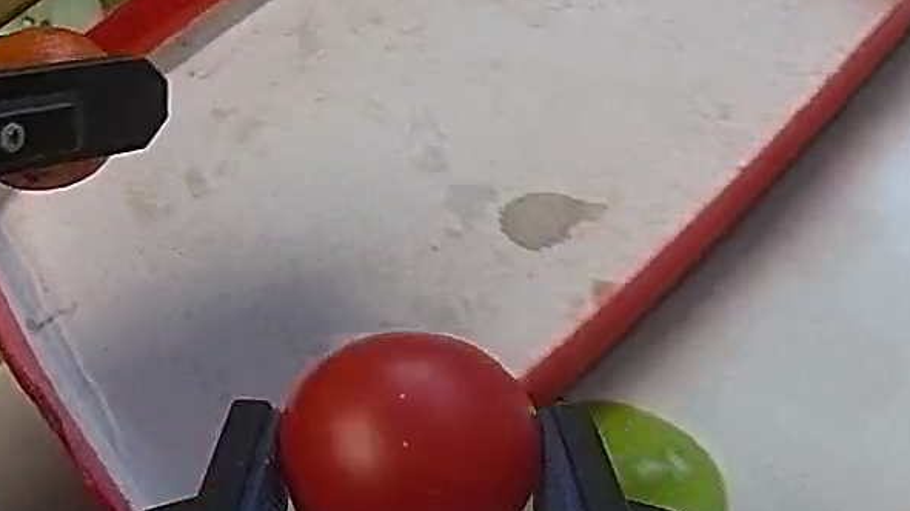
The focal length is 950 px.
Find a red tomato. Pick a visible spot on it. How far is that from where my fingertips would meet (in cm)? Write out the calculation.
Where the fingertips would meet: pixel (411, 447), depth ≈ 12.9 cm
Red tomato: pixel (408, 448), depth ≈ 10.8 cm
Ahead = object depth - fingertip depth = 10.8 - 12.9 = -2.1 cm
Right of the fingertips ≈ 0.0 cm
Down from the fingertips ≈ -0.6 cm
Total distance = √(ahead² + right² + down²) = √((-2.1)² + 0.0² + (-0.6)²) = 2.2 cm
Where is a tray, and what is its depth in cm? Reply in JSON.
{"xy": [425, 66], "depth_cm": 30.3}
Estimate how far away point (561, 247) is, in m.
0.24
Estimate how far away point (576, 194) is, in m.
0.26
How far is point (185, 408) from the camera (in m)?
0.24
